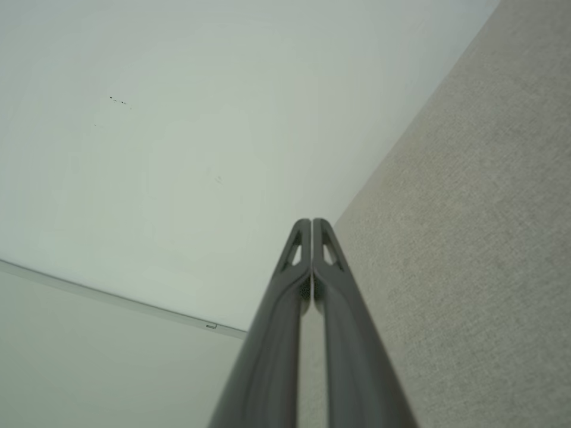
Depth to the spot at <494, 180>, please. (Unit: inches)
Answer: 8.2 in
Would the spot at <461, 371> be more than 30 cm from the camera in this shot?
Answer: no
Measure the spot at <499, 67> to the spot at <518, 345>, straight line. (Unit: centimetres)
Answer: 24.5 cm
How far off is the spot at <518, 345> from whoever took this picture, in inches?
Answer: 6.1 in
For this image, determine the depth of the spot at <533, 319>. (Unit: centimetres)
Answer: 15.1 cm
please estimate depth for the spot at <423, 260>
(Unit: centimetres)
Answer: 24.9 cm
